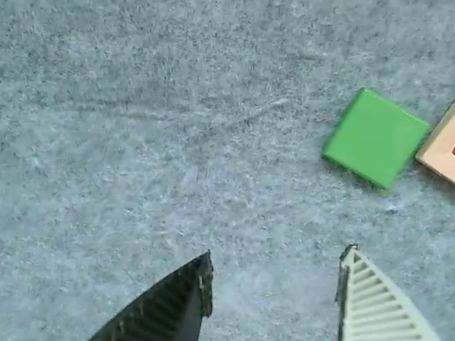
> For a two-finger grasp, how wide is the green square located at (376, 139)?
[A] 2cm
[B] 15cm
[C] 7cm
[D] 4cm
D
